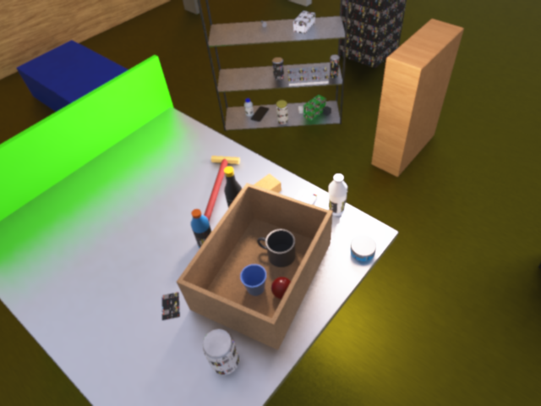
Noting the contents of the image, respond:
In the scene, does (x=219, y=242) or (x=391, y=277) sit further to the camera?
(x=391, y=277)

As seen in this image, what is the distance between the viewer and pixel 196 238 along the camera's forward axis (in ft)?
4.602

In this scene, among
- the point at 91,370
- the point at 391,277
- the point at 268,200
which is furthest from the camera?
the point at 391,277

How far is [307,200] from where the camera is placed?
4.975 feet

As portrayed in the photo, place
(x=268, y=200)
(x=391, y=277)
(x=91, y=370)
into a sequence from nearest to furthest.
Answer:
(x=91, y=370) → (x=268, y=200) → (x=391, y=277)

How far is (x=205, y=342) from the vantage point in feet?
3.627

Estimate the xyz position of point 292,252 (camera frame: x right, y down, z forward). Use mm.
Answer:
(71, 156, 1350)

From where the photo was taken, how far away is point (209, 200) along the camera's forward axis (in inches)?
61.56

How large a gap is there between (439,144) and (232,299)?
1.881 m

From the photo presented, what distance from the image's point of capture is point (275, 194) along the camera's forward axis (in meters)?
1.359

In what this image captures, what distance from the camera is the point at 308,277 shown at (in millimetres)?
1285

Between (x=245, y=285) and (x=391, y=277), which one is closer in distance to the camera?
(x=245, y=285)

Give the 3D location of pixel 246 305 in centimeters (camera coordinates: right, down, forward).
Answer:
(-7.3, 31.1, 130.3)

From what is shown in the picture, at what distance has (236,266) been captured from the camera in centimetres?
139.7

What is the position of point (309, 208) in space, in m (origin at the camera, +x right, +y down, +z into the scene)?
(0.122, 0.017, 1.324)

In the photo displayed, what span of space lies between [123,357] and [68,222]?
1.931ft

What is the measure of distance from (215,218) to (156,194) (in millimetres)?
267

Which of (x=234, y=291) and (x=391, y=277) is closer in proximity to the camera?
(x=234, y=291)

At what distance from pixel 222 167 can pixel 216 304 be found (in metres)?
0.648

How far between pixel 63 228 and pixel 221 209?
1.856ft

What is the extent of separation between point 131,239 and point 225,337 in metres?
0.580

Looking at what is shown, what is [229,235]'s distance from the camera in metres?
1.378

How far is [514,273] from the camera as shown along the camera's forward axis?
202.9cm
